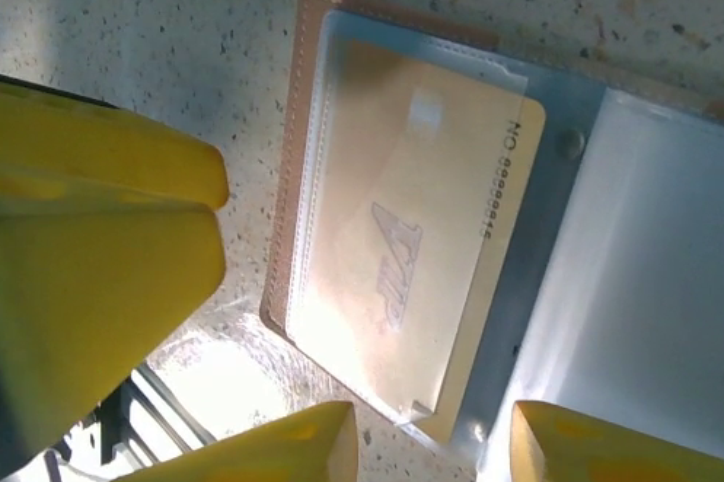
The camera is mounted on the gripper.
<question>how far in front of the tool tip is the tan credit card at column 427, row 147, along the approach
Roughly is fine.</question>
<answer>2 inches more.</answer>
